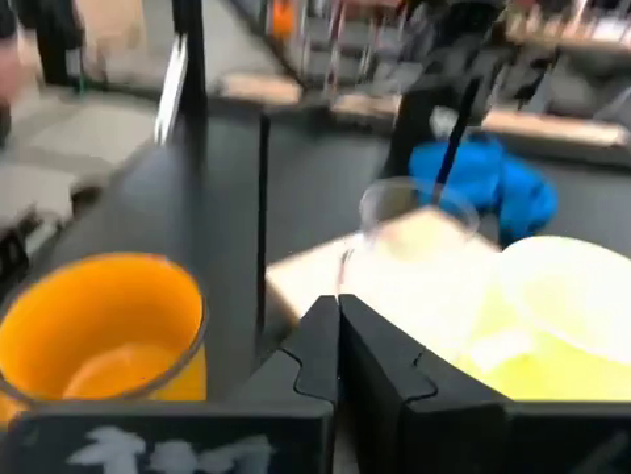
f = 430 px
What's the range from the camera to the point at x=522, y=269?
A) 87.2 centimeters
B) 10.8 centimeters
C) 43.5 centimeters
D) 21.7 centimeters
D
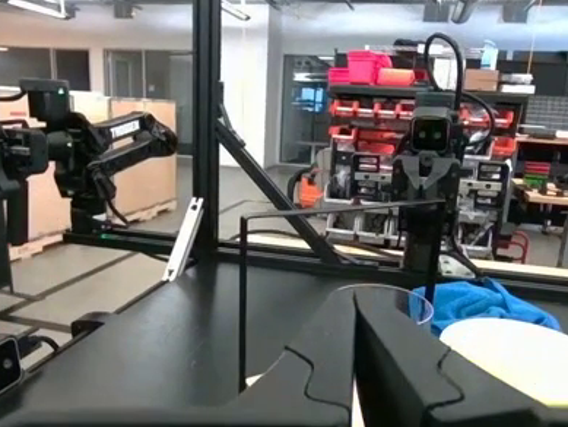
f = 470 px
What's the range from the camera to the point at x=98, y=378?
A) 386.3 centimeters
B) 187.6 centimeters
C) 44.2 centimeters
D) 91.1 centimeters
C
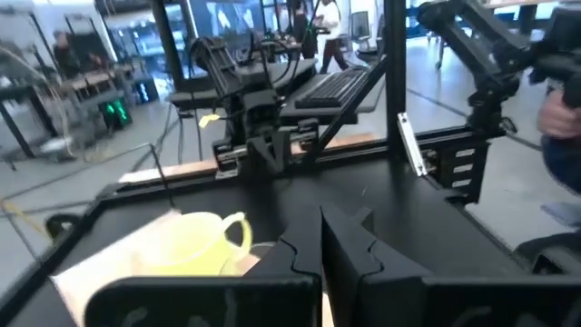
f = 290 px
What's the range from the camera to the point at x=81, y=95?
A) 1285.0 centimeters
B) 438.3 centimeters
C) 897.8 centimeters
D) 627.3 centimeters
B
